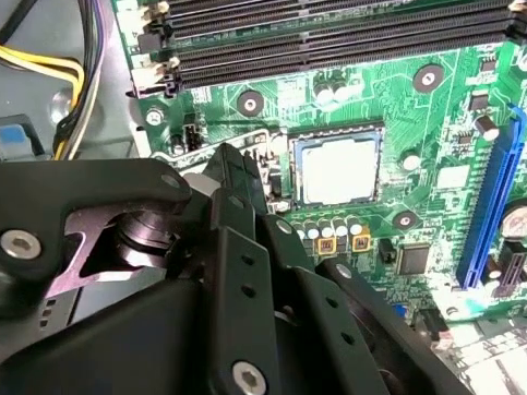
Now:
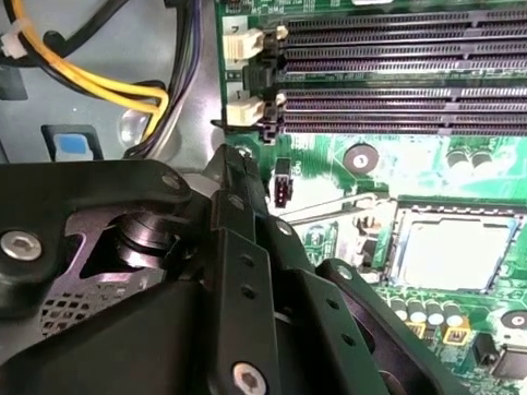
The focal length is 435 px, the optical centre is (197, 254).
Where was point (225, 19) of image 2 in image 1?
[119, 3]
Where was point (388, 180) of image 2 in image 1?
[276, 117]
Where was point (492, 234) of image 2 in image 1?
[363, 147]
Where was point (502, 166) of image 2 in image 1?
[356, 90]
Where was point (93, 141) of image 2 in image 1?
[29, 129]
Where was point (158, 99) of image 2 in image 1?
[75, 71]
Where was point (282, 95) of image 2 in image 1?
[175, 58]
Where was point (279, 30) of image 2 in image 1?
[162, 5]
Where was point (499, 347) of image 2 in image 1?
[397, 248]
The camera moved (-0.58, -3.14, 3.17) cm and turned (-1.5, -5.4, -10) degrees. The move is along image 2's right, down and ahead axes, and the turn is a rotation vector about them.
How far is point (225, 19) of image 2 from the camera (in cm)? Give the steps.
Same point in image 1: (119, 3)
Lens distortion: small
Without the rotation = (119, 3) rotated by (1.5, 5.4, 10) degrees = (206, -17)
Parallax in y = -17 - 19 = -36 px
Pixels from centre = -17 - 254 = -271 px
Depth = (focal length * move down - pixels from centre * move ahead) / parallax = (435 * (-3.14) - (-271) * 3.17) / (-36) = (-1365.9 - (-859.07)) / (-36) = -506.83 / (-36) = 14.1 cm
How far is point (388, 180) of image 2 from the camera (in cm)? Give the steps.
Same point in image 1: (276, 117)
Lens distortion: small
Without the rotation = (276, 117) rotated by (1.5, 5.4, 10) degrees = (344, 121)
Parallax in y = 121 - 180 = -59 px
Pixels from centre = 121 - 254 = -133 px
Depth = (focal length * move down - pixels from centre * move ahead) / parallax = (435 * (-3.14) - (-133) * 3.17) / (-59) = (-1365.9 - (-421.61)) / (-59) = -944.29 / (-59) = 16.0 cm
